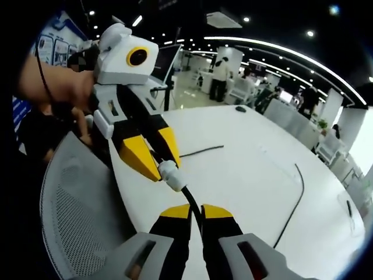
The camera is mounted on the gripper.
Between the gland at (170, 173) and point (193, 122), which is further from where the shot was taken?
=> point (193, 122)
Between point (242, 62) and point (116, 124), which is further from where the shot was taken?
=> point (242, 62)
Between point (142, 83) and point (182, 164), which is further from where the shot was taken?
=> point (182, 164)
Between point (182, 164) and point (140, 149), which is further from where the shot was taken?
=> point (182, 164)
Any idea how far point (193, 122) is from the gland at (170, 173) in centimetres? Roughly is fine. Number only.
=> 53
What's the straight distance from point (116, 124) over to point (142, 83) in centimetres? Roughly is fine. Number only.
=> 8
